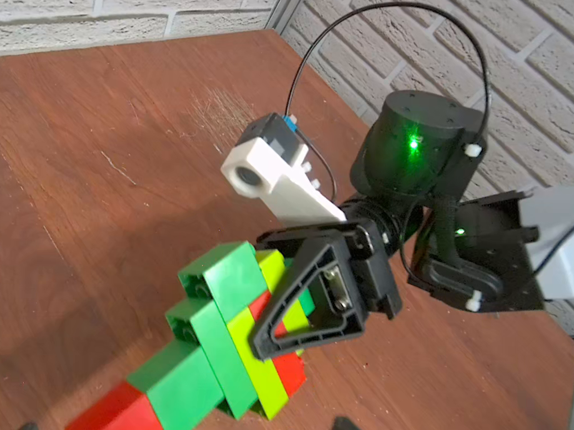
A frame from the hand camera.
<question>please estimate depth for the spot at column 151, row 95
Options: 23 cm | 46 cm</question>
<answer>46 cm</answer>
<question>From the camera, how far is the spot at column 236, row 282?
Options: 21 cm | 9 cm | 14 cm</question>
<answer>21 cm</answer>
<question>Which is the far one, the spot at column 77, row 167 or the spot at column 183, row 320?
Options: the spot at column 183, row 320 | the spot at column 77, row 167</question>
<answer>the spot at column 77, row 167</answer>
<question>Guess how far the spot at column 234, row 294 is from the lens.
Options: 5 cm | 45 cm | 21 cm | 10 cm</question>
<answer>21 cm</answer>
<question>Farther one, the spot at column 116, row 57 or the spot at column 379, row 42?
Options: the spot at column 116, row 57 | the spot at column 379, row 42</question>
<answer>the spot at column 379, row 42</answer>
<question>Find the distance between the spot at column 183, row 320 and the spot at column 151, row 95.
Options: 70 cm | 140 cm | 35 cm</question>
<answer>35 cm</answer>
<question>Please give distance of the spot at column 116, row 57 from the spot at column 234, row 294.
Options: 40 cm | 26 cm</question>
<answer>40 cm</answer>
